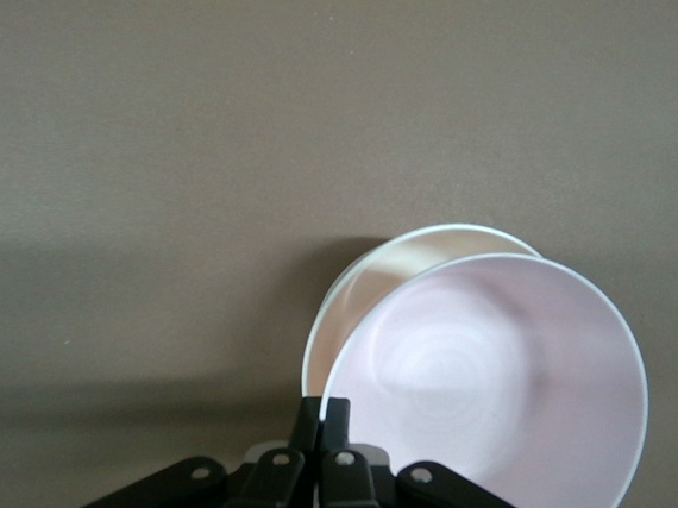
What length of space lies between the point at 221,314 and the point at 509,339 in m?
0.128

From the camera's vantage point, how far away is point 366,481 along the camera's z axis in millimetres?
109

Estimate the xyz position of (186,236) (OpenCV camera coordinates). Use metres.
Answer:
(-0.069, -0.008, 0.210)

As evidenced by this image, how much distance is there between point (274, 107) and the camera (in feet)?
0.704

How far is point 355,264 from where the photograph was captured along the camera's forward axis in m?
0.216

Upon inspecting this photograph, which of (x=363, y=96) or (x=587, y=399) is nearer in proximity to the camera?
(x=587, y=399)

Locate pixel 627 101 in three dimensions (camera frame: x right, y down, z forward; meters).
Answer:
(0.158, -0.084, 0.249)

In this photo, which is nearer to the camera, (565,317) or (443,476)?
(443,476)

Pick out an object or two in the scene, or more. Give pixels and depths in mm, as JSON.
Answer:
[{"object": "white bowl", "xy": [380, 277], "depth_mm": 213}]

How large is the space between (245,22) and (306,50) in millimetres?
29

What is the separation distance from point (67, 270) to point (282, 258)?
92mm

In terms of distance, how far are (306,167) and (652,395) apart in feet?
0.780

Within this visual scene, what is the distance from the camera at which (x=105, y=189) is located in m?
0.203

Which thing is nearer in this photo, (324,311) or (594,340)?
(594,340)

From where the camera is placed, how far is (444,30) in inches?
8.99

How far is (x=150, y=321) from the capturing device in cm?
20.8

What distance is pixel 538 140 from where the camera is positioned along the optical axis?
0.787ft

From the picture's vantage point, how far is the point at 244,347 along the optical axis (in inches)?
8.51
